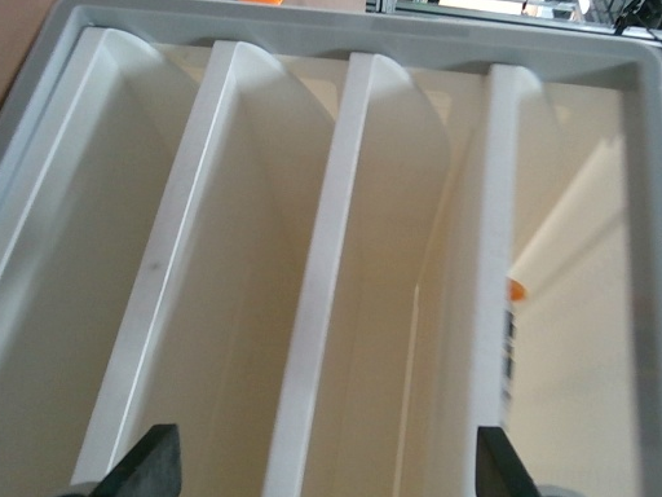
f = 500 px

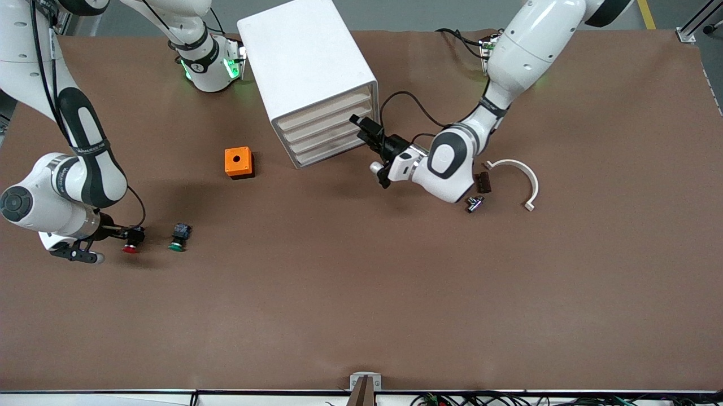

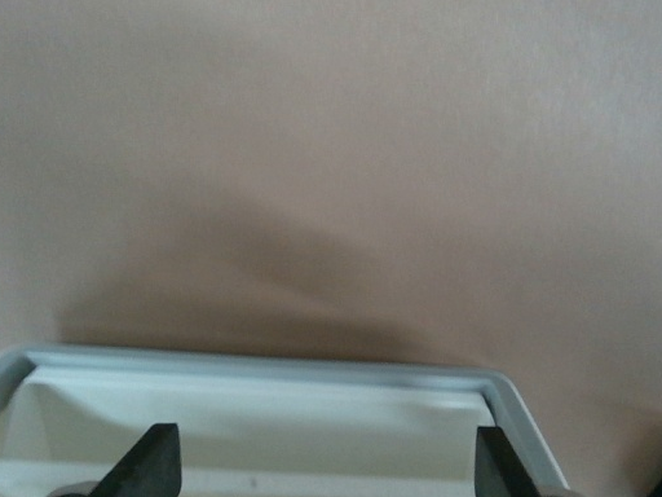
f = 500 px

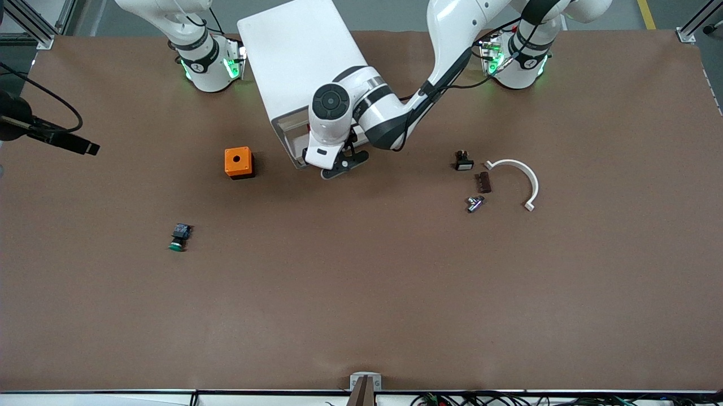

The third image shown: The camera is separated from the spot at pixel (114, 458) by 280 mm.
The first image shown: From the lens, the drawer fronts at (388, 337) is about 493 mm away.
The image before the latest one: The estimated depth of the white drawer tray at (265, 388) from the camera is 272 mm.
